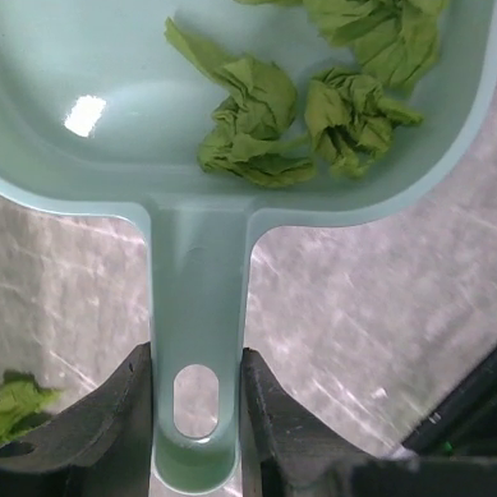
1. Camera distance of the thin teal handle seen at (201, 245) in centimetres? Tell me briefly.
Looks like 12.6 cm.
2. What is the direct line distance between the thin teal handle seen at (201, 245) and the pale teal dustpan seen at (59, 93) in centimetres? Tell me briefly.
That's roughly 6.3 cm.
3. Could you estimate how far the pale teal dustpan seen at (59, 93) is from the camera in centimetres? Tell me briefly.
14.2 cm, roughly.
